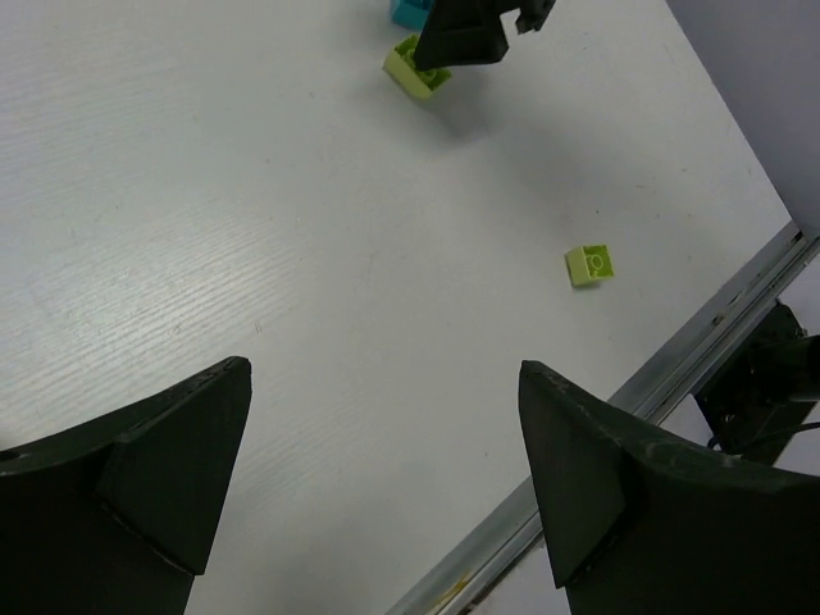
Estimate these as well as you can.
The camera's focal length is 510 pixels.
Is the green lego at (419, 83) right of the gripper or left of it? Right
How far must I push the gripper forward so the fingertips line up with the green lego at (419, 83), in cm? 32.1cm
